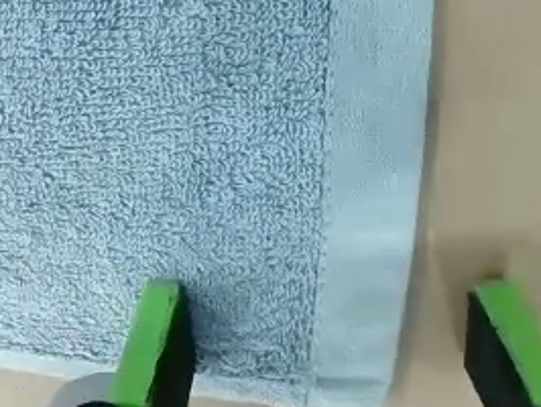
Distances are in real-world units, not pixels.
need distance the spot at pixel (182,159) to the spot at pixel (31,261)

4.5 cm

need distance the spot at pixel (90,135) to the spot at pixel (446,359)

8.9 cm

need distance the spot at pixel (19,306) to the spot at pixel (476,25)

11.7 cm

